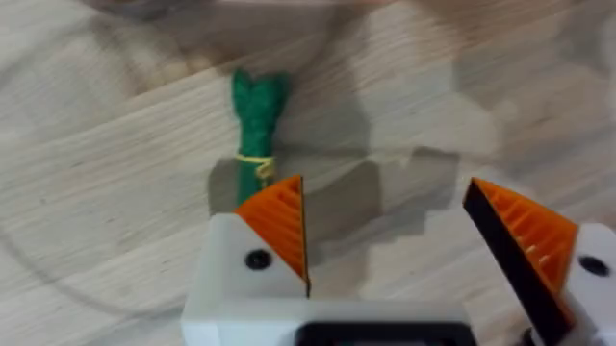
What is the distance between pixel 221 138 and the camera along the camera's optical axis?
0.745 feet

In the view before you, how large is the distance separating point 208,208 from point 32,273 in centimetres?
11.8

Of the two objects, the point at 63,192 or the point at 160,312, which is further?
the point at 160,312

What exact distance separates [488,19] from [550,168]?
5.26 inches

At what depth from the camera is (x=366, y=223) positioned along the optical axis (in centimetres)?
26.6

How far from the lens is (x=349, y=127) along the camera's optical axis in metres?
0.243

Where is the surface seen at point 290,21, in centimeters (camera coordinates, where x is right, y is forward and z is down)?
(-0.9, 21.8, -9.6)

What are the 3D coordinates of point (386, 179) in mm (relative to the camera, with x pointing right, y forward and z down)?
(60, 259, 2)

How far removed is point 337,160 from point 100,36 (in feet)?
0.532

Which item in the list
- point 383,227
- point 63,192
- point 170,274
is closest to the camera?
point 63,192

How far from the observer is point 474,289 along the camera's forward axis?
1.003 ft

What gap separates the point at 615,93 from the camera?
11.10 inches

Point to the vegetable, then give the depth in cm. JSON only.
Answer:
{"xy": [256, 125], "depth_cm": 20.6}

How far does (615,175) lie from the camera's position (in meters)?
0.304

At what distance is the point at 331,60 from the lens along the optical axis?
0.229m

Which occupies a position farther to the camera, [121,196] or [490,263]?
[490,263]

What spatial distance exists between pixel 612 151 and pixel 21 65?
17.01 inches

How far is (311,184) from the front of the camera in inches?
9.76
